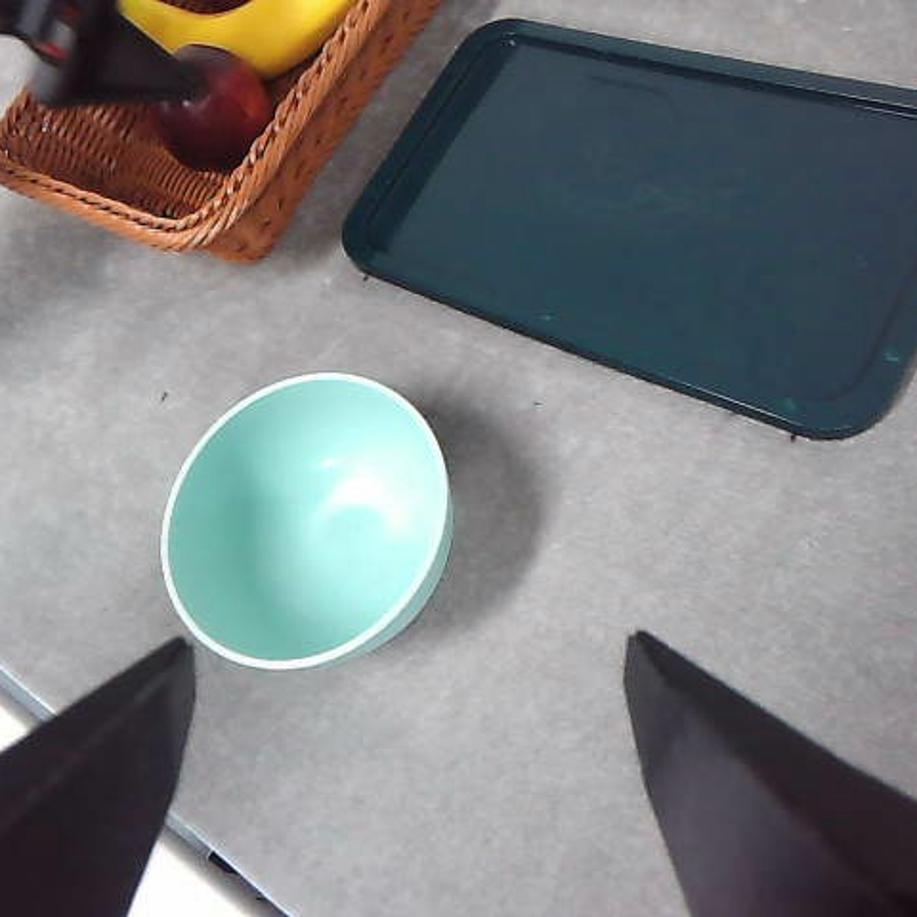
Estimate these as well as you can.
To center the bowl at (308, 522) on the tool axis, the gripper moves 45 mm to the left and 93 mm down.
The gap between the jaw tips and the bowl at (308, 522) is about 261 mm.
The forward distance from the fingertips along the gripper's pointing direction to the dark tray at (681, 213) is 294 mm.
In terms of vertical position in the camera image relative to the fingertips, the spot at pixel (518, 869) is further down.
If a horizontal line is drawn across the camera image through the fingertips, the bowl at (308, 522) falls above it.
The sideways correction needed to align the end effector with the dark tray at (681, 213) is 121 mm to the right.
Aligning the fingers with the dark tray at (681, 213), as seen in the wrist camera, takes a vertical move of 34 mm up.
